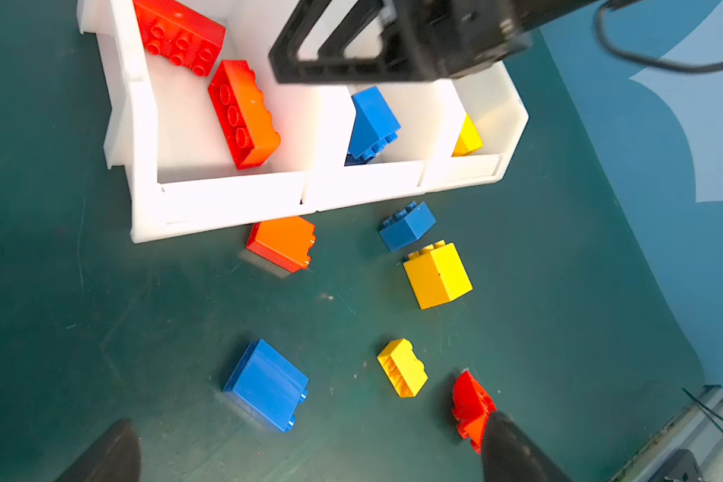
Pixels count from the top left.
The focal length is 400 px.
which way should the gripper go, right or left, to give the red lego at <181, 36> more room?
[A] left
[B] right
[B]
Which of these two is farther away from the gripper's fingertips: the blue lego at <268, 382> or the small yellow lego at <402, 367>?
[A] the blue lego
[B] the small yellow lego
[B]
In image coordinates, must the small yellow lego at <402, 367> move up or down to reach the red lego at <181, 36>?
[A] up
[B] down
[A]
